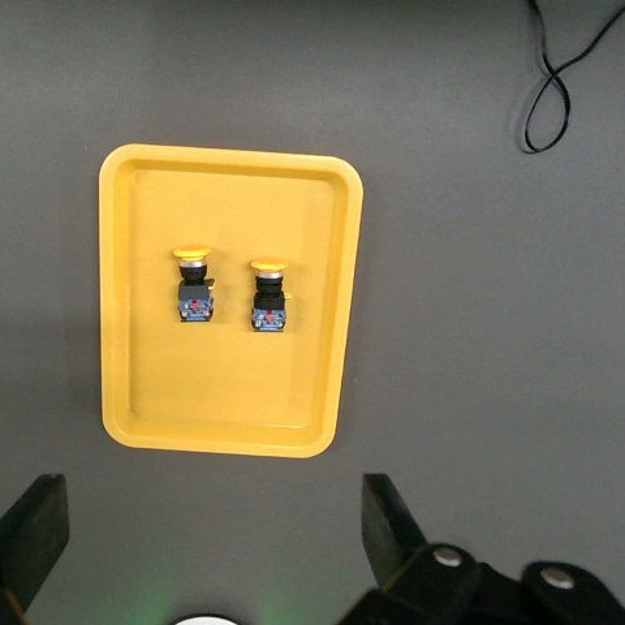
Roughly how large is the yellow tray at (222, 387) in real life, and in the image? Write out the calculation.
True size: about 33.0 cm
Edges: (214, 450), (233, 152)
Size in pixels = sqrt((233 - 214)^2 + (450 - 152)^2) = 299 px
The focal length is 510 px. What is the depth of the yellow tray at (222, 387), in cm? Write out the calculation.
Distance = focal length * true size / size in pixels = 510 * 33.0 / 299 = 56.3 cm
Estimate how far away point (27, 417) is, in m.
0.609
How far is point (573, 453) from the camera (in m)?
0.599
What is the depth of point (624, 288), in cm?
54.7
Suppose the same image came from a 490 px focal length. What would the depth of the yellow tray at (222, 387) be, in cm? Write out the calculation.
Distance = focal length * true size / size in pixels = 490 * 33.0 / 299 = 54.1 cm
